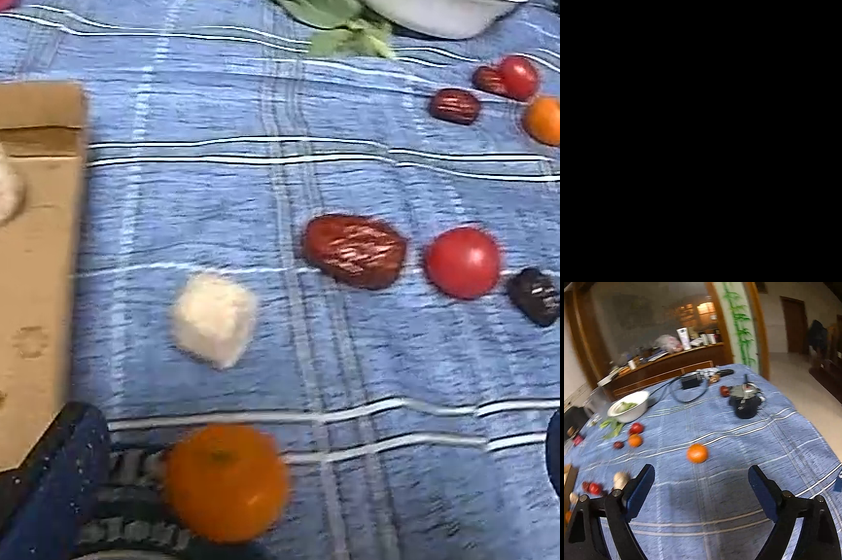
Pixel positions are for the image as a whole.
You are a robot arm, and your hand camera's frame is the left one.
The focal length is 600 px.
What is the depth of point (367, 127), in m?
0.33
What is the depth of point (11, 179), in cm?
22.3
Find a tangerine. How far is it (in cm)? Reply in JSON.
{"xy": [226, 482], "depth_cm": 15.1}
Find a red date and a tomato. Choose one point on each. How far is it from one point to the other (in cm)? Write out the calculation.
Red date: at (354, 251), depth ≈ 23.6 cm
Tomato: at (464, 264), depth ≈ 23.8 cm
Offset across the image ≈ 4.5 cm
Depth offset = 23.8 − 23.6 = 0.2 cm
Distance = √(offset across the image² + depth offset²) = √(4.5² + 0.2²) = 4.5 cm
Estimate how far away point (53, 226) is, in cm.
23.7
